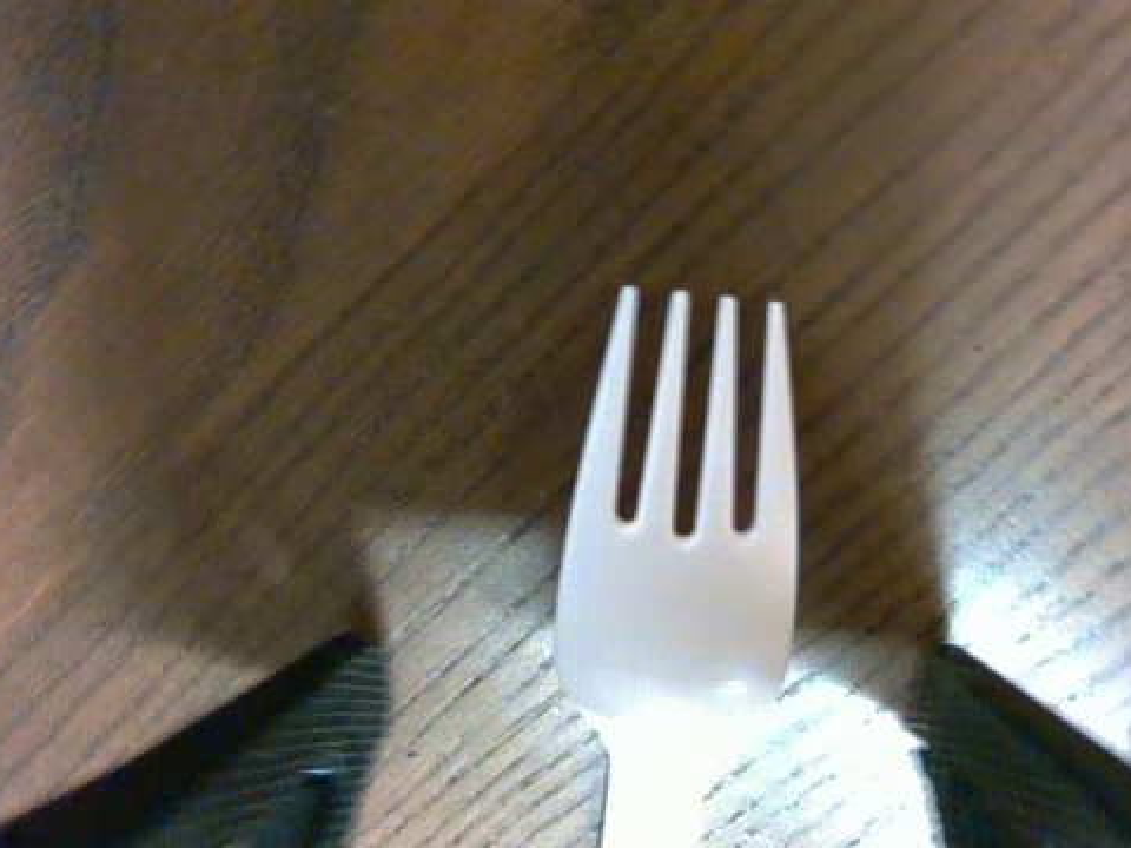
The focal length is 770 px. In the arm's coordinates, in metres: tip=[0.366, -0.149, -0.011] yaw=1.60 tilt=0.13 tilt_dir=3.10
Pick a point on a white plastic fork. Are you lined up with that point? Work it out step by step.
White plastic fork: at (677, 601)
Spot straight below the gripper: (644, 701)
Error right in the picture ≈ 0.004 m
Error up in the picture ≈ 0.014 m
Picture right, in the arm's axes = (cos(yaw), sin(yaw)) = (cos(1.60), sin(1.60)) = (-0.029, 1.000)
Picture up, in the arm's axes = (-sin(yaw), cos(yaw)) = (-1.000, -0.029)
Move = error right × picture right + error up × picture up = 0.004 × (-0.029, 1.000) + 0.014 × (-1.000, -0.029) = (-0.014, 0.004) m
Goal = tip + move = (0.366, -0.149) + (-0.014, 0.004) = (0.352, -0.145) m
Distance to move = √((-0.014)² + 0.004²) = 0.015 m
Lined up (within 0.02 m)? 0.015 < 0.02, so yes
